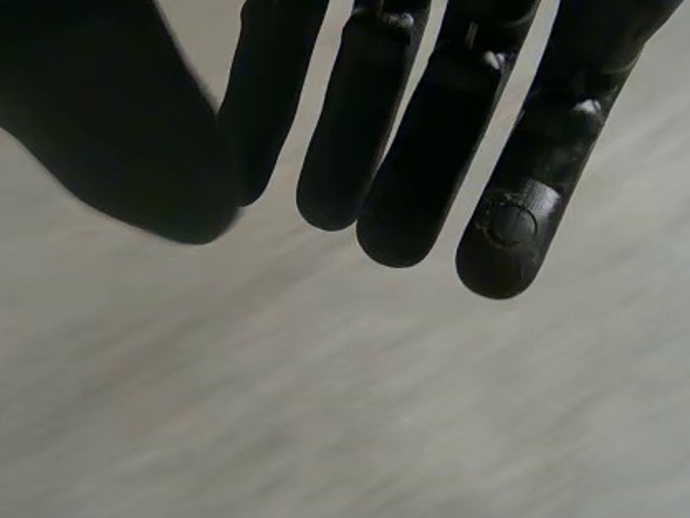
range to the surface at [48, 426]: 53.7 centimeters
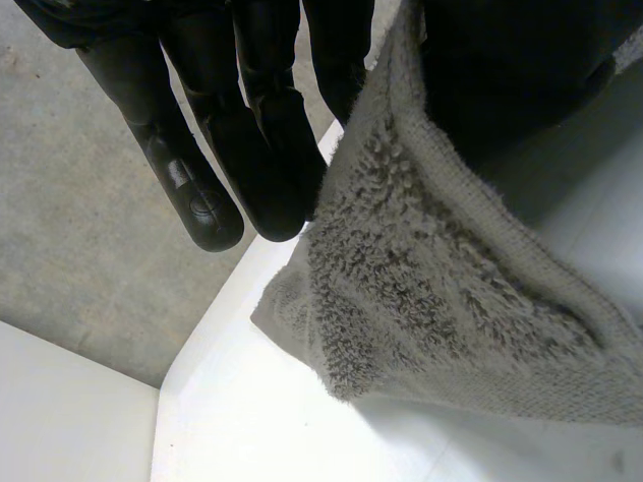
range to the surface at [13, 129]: 54.5 centimeters
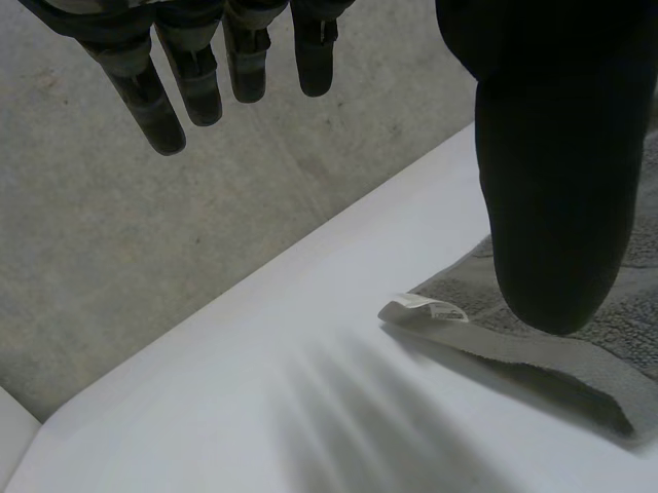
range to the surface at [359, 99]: 74.3 centimeters
